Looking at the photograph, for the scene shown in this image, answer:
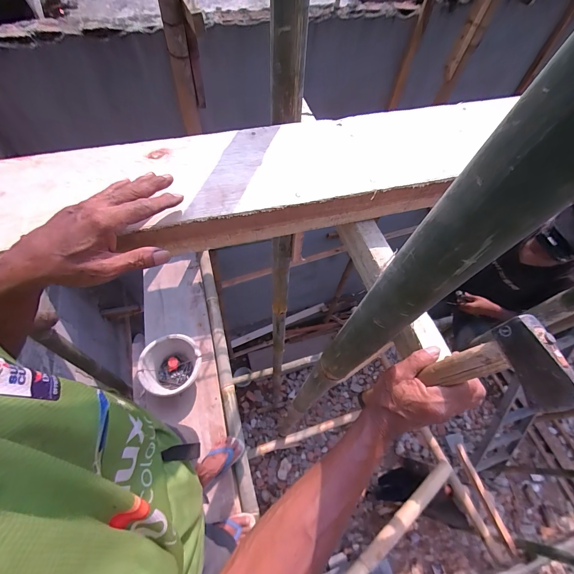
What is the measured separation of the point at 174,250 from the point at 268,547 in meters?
0.345

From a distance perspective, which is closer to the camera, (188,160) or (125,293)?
(188,160)

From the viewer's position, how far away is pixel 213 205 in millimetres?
354

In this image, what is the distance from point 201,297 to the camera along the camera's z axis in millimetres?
1632

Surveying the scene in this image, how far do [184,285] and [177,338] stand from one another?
41.1cm

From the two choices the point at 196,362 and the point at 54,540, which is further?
the point at 196,362

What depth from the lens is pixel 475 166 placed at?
0.174 metres

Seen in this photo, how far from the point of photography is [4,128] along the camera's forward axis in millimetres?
1379

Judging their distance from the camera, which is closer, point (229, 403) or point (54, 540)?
point (54, 540)

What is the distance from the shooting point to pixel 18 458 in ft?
0.595

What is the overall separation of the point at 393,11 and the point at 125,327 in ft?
8.747

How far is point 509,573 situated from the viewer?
1.696 m

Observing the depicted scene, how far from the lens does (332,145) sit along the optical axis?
47.7 centimetres

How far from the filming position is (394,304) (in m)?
0.285

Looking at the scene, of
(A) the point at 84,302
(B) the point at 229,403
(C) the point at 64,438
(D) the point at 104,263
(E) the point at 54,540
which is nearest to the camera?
(E) the point at 54,540

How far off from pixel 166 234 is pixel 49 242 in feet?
0.366

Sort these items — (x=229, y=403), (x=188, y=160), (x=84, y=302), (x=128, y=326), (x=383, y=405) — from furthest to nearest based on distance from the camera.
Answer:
1. (x=128, y=326)
2. (x=84, y=302)
3. (x=229, y=403)
4. (x=188, y=160)
5. (x=383, y=405)

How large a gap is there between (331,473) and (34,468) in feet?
0.903

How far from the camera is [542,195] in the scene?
153mm

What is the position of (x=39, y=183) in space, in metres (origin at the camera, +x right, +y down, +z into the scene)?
(-0.297, -0.125, 0.354)

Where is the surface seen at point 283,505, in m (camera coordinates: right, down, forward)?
(-0.004, 0.243, 0.328)

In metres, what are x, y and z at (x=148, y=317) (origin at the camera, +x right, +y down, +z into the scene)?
(-0.746, 0.163, 1.585)

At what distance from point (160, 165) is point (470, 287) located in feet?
4.152
